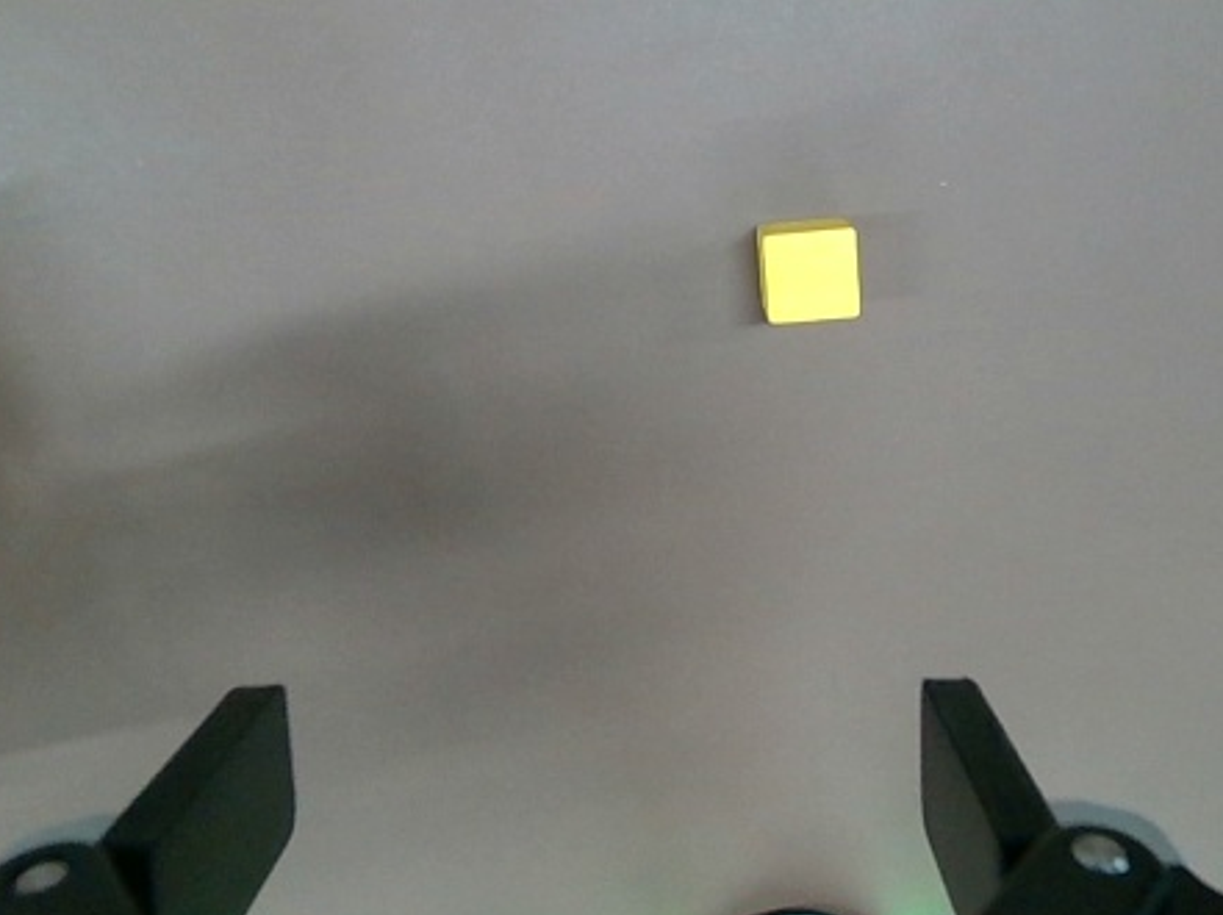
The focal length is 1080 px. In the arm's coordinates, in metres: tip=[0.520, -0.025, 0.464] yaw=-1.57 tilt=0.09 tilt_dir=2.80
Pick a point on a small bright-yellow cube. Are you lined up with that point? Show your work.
Small bright-yellow cube: pixel (811, 278)
Going straight down, the gripper lands at: (673, 256)
Offset right in the image ~ 0.074 m
Offset up in the image ~ -0.005 m
Image right, in the arm's axes = (cos(yaw), sin(yaw)) = (cos(-1.57), sin(-1.57)) = (0.001, -1.000)
Image up, in the arm's axes = (-sin(yaw), cos(yaw)) = (1.000, 0.001)
Move = offset right * image right + offset up * image up = 0.074 * (0.001, -1.000) + (-0.005) * (1.000, 0.001) = (-0.005, -0.074) m
Target = tip + move = (0.520, -0.025) + (-0.005, -0.074) = (0.515, -0.099) m
Distance to move = sqrt((-0.005)**2 + (-0.074)**2) = 0.074 m
Lined up (within 0.02 m)? 0.074 >= 0.02, so no
